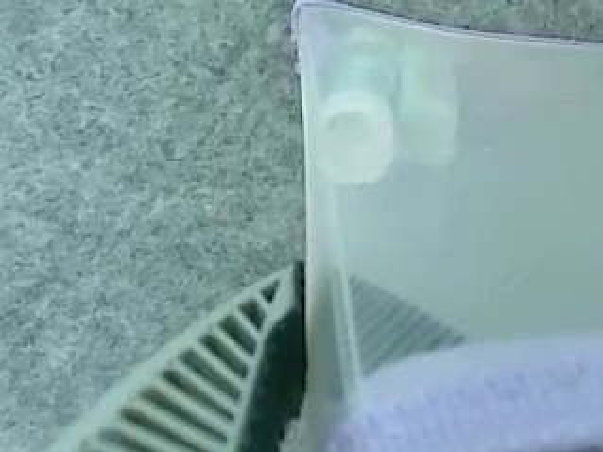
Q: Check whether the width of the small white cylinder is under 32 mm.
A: yes
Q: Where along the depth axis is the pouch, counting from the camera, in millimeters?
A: around 269 mm
